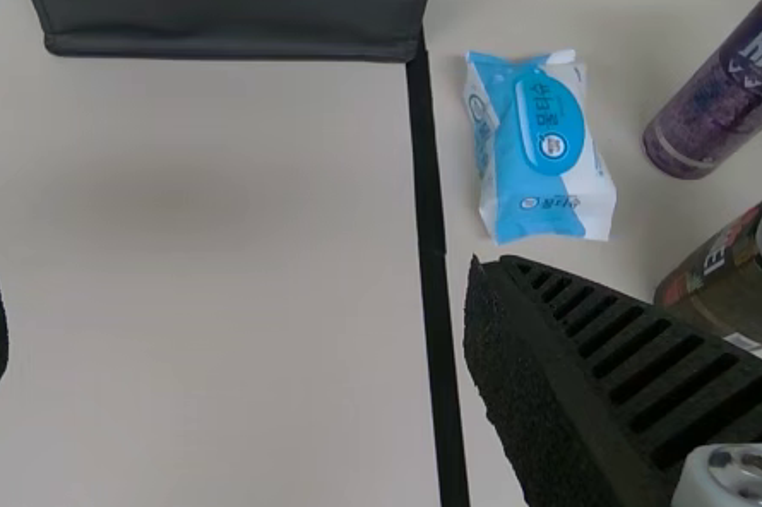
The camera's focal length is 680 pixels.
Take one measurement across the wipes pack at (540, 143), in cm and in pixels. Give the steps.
True size ≈ 12.7 cm
Opposite edges: (529, 59), (552, 233)
Size in the image = √((552 − 529)² + (233 − 59)²) = 176 px
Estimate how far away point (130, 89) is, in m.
0.526
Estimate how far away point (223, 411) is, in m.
0.426
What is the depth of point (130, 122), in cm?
51.4
